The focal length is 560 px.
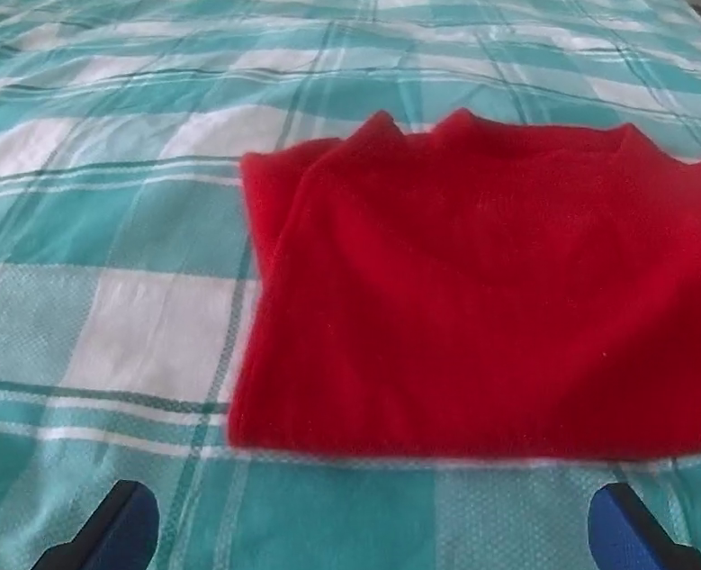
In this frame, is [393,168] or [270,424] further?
[393,168]

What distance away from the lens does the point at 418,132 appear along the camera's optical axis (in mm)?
389

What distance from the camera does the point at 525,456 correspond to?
206 mm

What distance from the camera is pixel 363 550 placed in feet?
0.588

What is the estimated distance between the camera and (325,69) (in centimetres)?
47.8

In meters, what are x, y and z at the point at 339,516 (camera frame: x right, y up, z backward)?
(-0.004, -0.084, -0.190)

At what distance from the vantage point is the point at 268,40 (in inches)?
22.00

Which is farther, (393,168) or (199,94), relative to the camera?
(199,94)

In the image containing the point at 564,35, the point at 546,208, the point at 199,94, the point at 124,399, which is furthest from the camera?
the point at 564,35

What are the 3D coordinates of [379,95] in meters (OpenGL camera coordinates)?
(0.022, 0.153, -0.429)

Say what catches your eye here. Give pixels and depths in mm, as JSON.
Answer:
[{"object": "red knitted sweater", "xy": [540, 293], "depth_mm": 242}]

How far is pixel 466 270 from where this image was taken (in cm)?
25.2

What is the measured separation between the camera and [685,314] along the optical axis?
0.714ft

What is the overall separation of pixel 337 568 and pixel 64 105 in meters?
0.443

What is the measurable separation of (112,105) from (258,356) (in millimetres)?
316

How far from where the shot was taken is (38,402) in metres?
0.224

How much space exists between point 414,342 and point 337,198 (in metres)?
0.094

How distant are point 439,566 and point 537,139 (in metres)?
0.306
